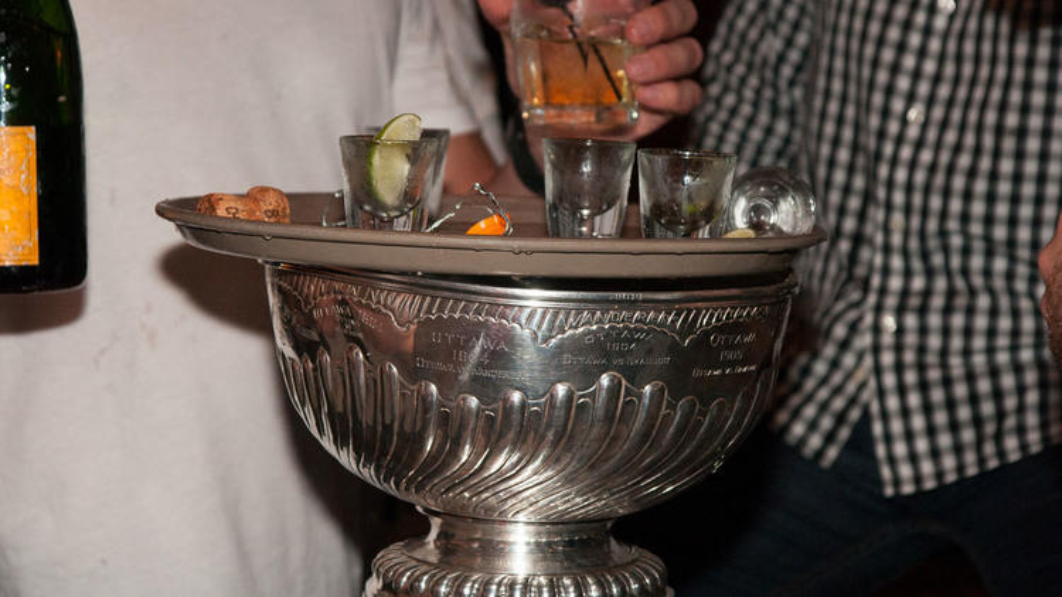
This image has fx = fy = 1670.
- How far does the lime wedge at (391, 160) extend at its longest (cm)? Answer in JSON.
- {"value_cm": 4.8}
- What's the camera depth reading for the wine cork at (248, 205) (cm)? Answer in JSON.
- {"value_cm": 87.5}
- Wider than 2 cm? I mean the shot glass with lime wedge at (388, 176). Answer in JSON.
- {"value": true}
- How far apart are the wine cork at (248, 205) and the empty shot glass at (771, 204) in real space, point to point (cm)? Answer in JSON.
- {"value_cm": 28.7}
- longest dimension the wine cork at (248, 205)
Report lengths in cm. Answer in JSON.
- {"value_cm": 4.8}
- Not the length, the width: how wide is the lime wedge at (391, 160) (cm)? Answer in JSON.
- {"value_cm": 2.1}
- Not the length, the width: how wide is the empty shot glass at (771, 204) (cm)? Answer in JSON.
- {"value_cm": 4.8}
